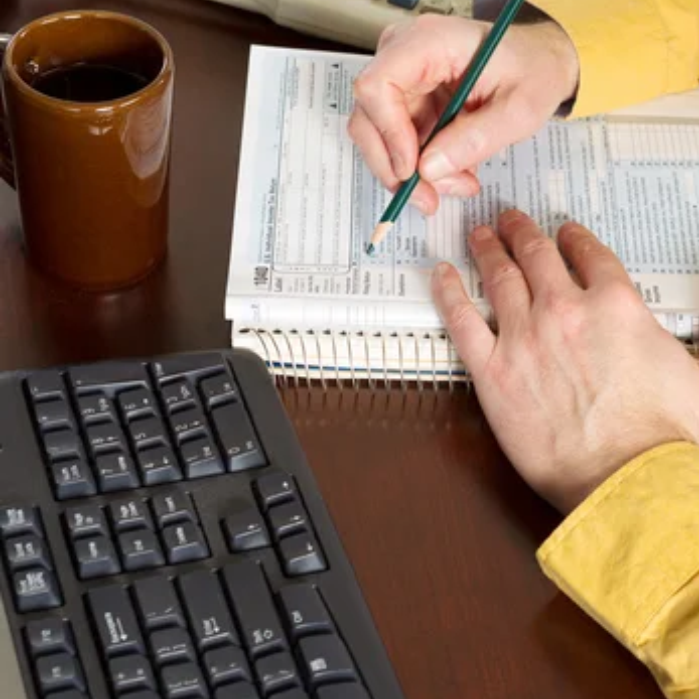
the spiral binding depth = 116 cm
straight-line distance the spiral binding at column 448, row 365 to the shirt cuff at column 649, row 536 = 15 cm
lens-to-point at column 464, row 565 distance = 108 cm
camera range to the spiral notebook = 127 cm
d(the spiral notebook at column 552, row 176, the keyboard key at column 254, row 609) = 35 cm
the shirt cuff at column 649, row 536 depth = 108 cm
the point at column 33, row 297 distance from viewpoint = 116 cm
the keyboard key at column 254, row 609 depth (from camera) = 100 cm
